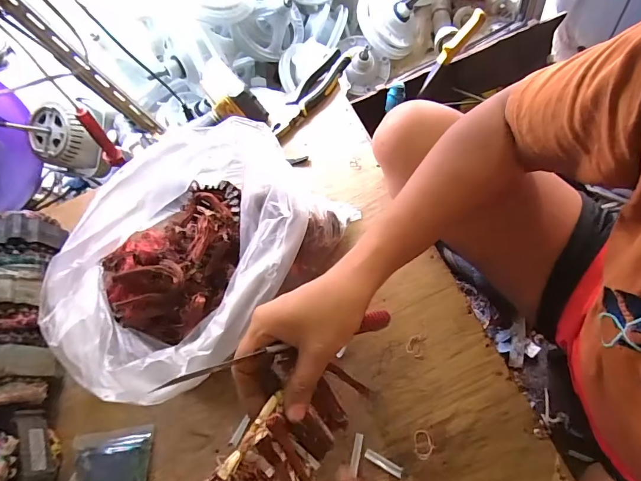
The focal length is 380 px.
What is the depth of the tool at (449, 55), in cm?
68.0
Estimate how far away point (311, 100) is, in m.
0.598
